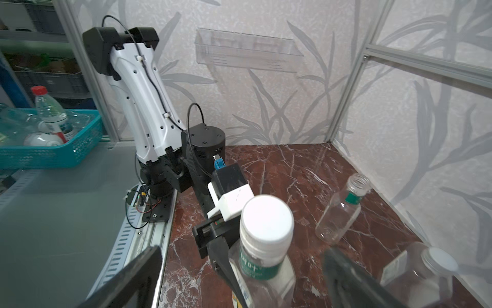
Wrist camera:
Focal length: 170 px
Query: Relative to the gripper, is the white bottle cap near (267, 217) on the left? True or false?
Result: False
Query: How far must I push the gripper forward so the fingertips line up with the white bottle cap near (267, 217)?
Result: 3.2 centimetres along the approach axis.
